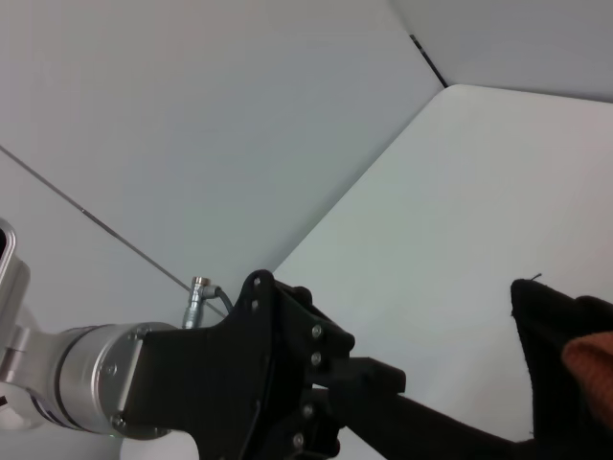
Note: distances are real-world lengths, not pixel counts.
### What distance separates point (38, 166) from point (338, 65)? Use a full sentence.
Measured point to point, point (38, 166) and point (338, 65) are 33.7 cm apart.

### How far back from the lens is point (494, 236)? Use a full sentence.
Point (494, 236) has a depth from the camera of 50.0 cm.

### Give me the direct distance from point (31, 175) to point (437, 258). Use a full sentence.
The distance from point (31, 175) to point (437, 258) is 40.0 cm.

